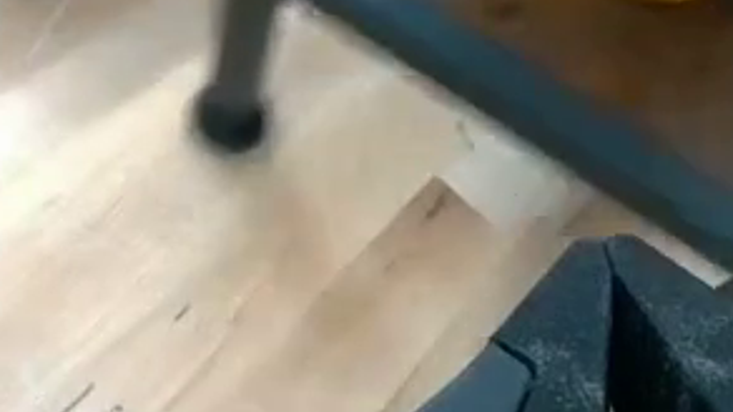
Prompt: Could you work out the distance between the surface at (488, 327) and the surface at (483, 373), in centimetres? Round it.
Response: about 25 centimetres

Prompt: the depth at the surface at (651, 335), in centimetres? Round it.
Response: about 8 centimetres

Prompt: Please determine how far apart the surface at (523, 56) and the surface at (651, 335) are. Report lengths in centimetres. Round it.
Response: about 17 centimetres

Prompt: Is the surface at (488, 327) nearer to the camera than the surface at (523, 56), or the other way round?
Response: the surface at (523, 56)

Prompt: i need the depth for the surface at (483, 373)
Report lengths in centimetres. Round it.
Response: about 7 centimetres

